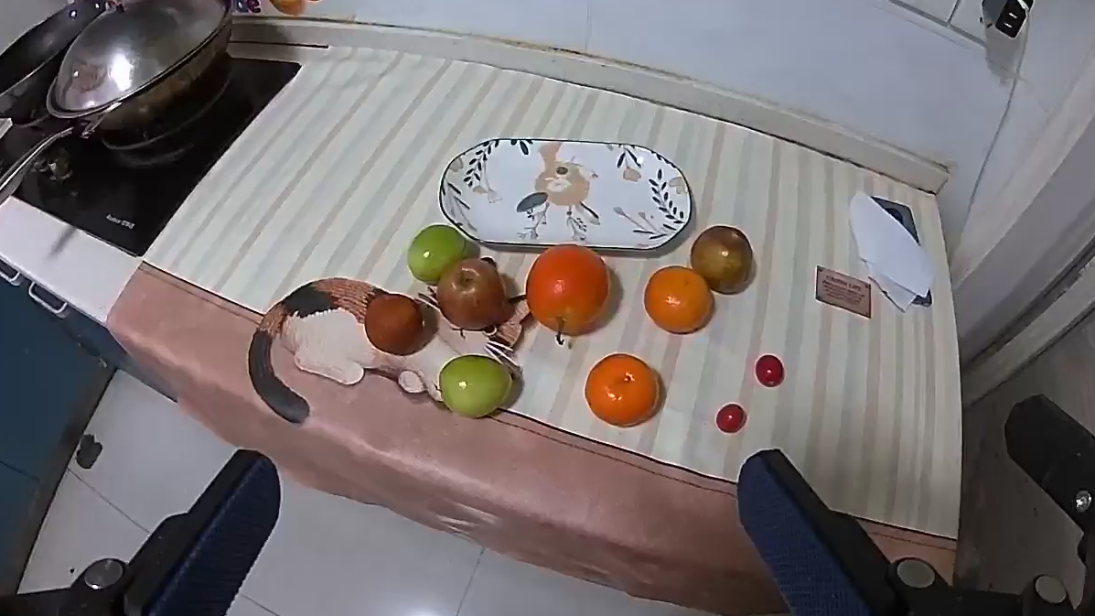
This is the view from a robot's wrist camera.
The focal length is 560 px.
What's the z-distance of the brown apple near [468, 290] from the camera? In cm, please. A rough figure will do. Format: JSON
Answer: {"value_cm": 50}
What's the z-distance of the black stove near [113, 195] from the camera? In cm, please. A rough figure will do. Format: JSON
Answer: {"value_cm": 67}
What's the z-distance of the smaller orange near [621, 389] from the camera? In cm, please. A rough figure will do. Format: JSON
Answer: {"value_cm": 45}
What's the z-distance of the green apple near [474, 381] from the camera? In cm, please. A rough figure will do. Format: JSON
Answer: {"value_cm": 46}
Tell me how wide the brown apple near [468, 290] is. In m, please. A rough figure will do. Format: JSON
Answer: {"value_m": 0.06}
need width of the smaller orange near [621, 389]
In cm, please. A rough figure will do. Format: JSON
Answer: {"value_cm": 7}
